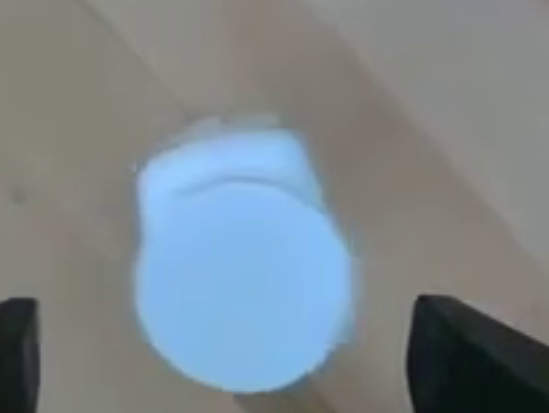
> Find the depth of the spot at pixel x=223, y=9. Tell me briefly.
About 22.7cm from the camera.
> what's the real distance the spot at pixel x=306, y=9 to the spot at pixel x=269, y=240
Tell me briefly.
~9.3cm
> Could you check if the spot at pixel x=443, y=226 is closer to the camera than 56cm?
Yes.
